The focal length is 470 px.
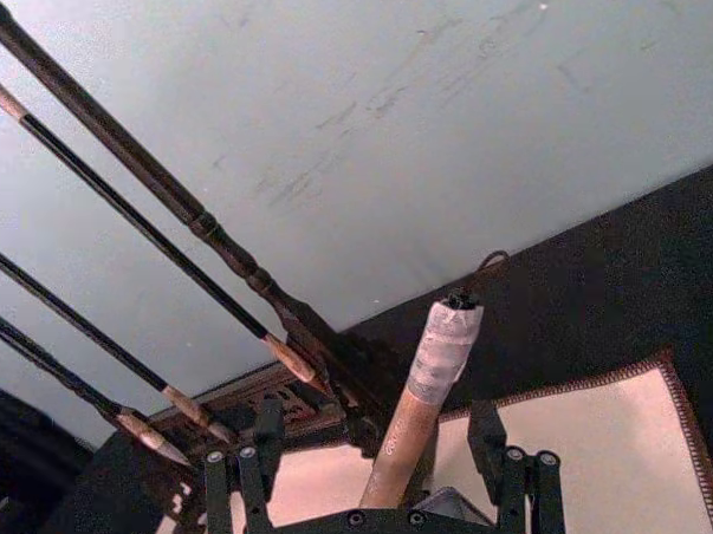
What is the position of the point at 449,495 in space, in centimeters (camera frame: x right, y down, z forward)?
(4.3, 10.6, 21.5)

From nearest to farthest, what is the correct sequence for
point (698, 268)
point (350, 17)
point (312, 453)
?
point (698, 268)
point (350, 17)
point (312, 453)

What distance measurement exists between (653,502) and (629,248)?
6.71 inches

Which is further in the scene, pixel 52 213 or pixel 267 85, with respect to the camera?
pixel 52 213

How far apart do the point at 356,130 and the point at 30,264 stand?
0.50 metres

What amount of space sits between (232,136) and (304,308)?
21.4 centimetres

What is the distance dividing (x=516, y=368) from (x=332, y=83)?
24.5 cm

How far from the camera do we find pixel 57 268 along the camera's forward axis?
0.60 m

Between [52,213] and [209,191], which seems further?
[52,213]

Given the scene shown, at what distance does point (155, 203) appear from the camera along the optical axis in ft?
1.58

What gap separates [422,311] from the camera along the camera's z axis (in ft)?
1.45

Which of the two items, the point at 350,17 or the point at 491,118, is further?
the point at 491,118

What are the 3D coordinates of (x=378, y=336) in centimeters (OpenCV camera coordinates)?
(2.2, 6.9, 46.5)

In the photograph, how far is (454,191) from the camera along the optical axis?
386 millimetres

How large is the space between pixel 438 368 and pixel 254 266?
0.14 meters

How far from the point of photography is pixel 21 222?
21.78 inches

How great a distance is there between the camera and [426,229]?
0.42 meters

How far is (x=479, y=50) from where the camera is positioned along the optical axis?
313mm

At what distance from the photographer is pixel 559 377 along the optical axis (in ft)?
0.91

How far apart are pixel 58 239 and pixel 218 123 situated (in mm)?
301

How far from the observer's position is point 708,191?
0.30 meters

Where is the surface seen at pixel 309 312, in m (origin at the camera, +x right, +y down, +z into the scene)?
(-0.027, 0.026, 0.263)

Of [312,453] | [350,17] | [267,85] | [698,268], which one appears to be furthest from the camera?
[312,453]
